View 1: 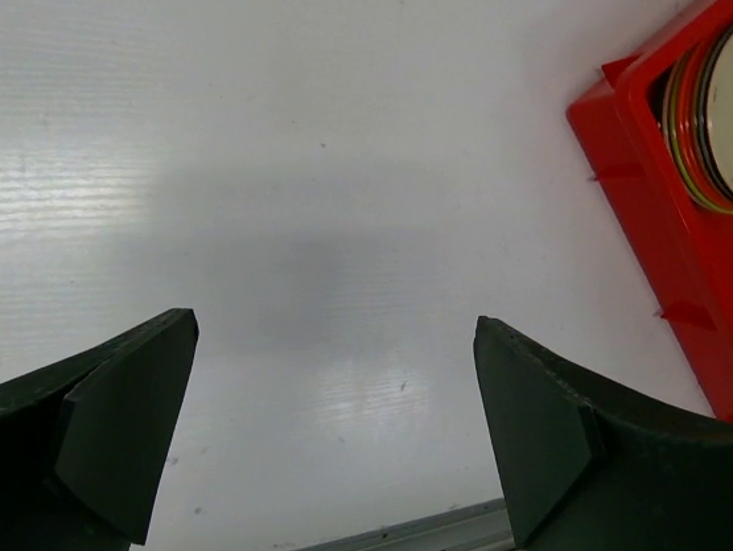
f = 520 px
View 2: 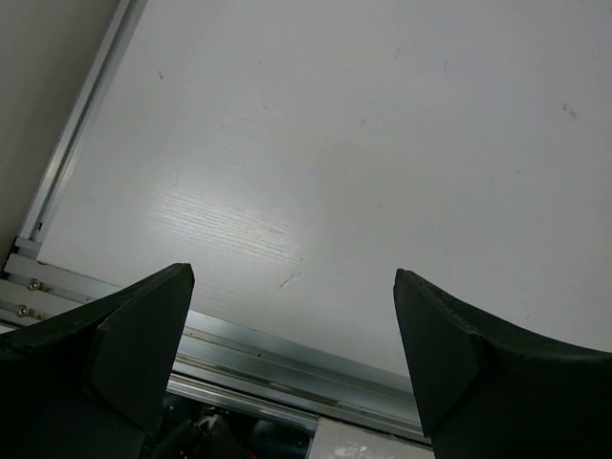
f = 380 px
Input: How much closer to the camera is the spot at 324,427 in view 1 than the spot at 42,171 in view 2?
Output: 6.7cm.
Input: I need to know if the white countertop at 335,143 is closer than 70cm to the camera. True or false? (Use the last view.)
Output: True.
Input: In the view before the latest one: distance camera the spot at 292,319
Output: 34.1cm.
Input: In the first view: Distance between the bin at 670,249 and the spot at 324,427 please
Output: 28.8cm.
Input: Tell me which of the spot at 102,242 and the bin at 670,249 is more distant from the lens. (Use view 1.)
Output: The bin at 670,249.
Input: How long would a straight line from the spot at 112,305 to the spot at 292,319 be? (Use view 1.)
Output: 10.9cm.
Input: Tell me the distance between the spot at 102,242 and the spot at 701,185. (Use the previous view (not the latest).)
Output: 43.0cm.
